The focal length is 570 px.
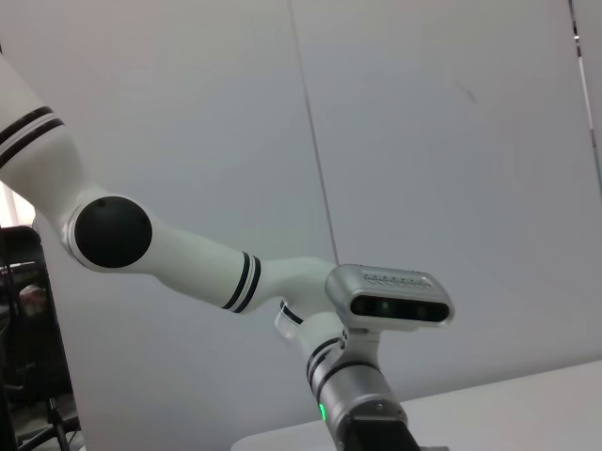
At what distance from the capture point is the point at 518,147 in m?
0.901

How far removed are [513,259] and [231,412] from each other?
1.677ft

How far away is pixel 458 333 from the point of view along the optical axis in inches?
36.16

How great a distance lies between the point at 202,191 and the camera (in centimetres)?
89.8

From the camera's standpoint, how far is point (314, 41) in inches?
34.98

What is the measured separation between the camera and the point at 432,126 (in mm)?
898

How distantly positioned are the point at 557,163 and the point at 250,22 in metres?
0.528

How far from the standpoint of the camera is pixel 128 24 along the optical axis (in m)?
0.883

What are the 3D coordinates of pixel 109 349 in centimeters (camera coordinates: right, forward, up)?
(-31.3, 90.7, -19.4)

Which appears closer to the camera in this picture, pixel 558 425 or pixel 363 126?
pixel 558 425

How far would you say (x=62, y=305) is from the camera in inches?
35.49

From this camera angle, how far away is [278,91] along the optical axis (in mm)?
892

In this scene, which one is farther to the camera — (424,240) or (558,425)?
(424,240)

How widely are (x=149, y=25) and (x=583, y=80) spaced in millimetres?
677

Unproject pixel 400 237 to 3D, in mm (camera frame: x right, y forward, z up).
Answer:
(148, 908, -17)

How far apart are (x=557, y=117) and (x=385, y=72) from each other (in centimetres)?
27.8

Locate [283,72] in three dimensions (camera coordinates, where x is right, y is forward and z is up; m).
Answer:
(-0.037, 0.891, 0.241)

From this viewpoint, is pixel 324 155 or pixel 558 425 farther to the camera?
pixel 324 155

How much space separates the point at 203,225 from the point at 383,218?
0.285m

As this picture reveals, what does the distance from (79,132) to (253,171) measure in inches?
10.79

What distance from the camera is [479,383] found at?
3.023 ft
